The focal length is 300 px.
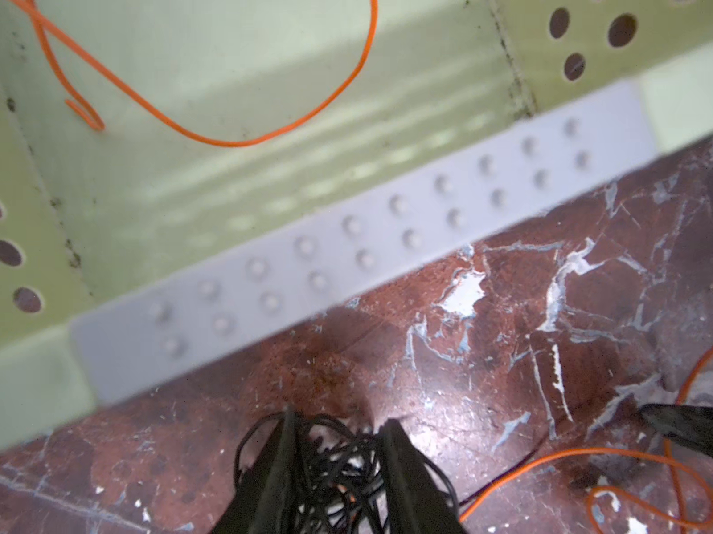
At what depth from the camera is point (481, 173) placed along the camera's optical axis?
0.040m

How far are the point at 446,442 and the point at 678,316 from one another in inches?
4.53

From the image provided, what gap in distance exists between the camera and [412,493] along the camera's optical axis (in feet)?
0.214

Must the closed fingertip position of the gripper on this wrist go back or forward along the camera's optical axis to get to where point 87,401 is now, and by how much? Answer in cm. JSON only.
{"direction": "back", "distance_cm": 5.9}

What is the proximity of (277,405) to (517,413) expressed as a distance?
0.101 meters

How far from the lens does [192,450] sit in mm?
116

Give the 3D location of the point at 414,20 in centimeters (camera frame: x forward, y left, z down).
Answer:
(12.0, -2.3, -9.2)

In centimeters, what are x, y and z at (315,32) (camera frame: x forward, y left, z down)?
(11.6, 1.6, -8.6)

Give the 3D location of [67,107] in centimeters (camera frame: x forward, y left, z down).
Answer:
(10.5, 10.8, -5.6)

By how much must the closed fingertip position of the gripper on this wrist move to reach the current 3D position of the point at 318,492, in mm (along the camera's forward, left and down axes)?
(12, 7, 24)

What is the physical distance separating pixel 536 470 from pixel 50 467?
19.7 cm

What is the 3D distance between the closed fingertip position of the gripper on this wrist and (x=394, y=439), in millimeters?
22

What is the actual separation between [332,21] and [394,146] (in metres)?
0.051

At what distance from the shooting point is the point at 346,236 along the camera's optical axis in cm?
3.8

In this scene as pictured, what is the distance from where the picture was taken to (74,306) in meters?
0.100

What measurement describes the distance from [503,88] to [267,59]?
0.312 ft

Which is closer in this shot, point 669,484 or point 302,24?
point 302,24

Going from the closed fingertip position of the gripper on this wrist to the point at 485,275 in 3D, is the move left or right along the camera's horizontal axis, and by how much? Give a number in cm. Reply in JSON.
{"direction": "right", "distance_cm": 6.1}

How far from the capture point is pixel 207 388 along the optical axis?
116 millimetres

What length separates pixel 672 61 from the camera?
0.043 m

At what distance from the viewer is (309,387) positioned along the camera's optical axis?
121mm

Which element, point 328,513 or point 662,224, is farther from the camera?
point 662,224

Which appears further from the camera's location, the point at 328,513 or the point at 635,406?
the point at 635,406

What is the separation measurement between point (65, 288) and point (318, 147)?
0.103 metres

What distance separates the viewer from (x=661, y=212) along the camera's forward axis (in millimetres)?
139
